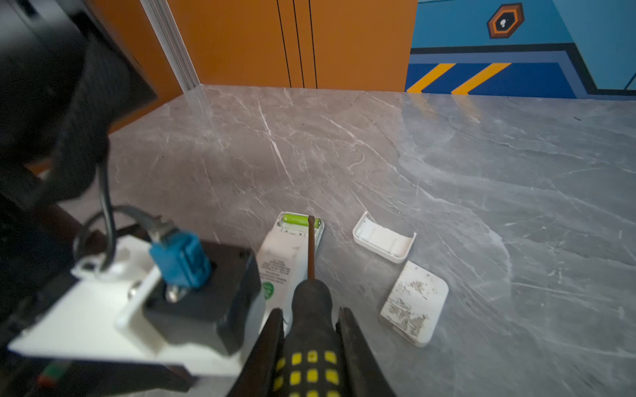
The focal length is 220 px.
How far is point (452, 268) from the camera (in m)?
0.202
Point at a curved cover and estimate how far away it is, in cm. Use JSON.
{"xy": [383, 241], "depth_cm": 23.0}
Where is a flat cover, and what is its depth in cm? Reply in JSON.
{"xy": [414, 302], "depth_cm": 17.7}
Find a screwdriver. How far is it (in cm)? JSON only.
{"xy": [311, 346], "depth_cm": 6.7}
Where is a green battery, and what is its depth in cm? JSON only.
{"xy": [295, 220], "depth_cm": 24.4}
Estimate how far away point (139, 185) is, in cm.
35.8
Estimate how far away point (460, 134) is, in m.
0.346
